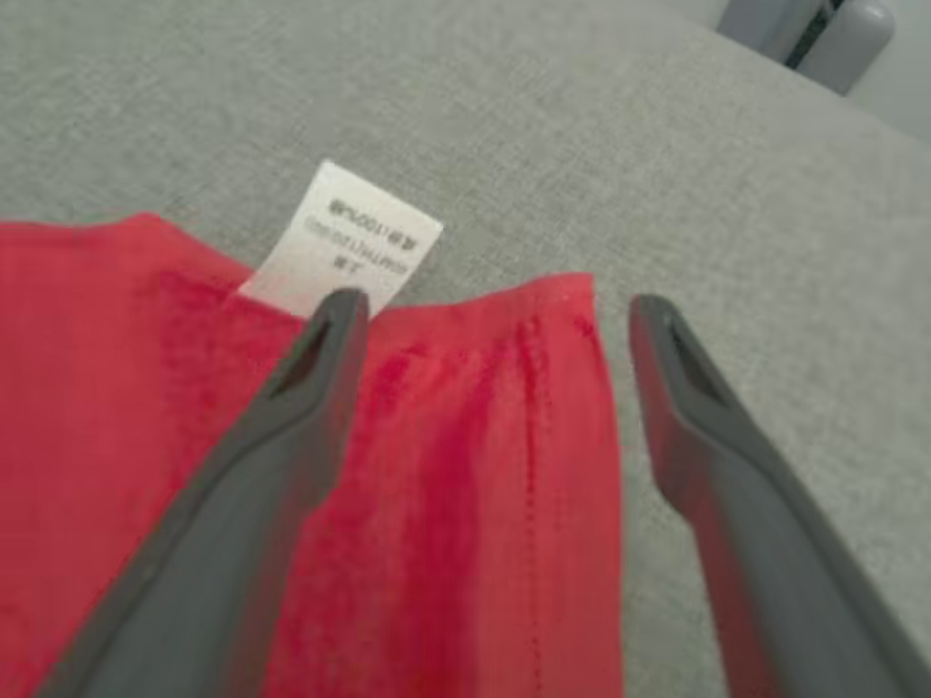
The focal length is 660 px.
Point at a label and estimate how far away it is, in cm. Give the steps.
Location: (354, 243)
Opposite edges: (289, 224), (395, 294)
Apparent span = √((395 - 289)² + (294 - 224)²) = 127 px
True span ≈ 2.8 cm
Depth = focal length × true span / apparent span = 660 × 2.8 / 127 = 14.6 cm
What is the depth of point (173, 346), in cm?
14.5
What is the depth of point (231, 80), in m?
0.186
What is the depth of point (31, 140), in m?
0.164
